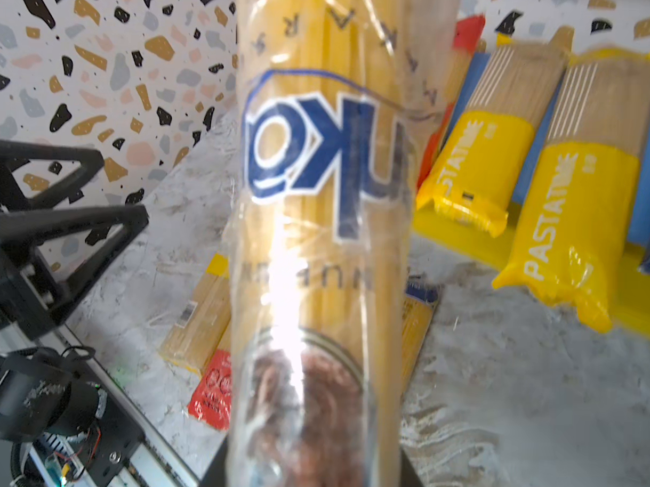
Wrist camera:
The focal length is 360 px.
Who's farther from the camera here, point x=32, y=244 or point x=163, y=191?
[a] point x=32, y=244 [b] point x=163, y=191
b

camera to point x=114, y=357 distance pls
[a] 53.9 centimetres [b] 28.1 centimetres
a

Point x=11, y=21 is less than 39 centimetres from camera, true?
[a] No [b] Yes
a

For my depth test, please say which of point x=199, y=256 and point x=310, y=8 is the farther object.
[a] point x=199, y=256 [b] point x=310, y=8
a

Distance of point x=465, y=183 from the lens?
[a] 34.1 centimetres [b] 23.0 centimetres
a

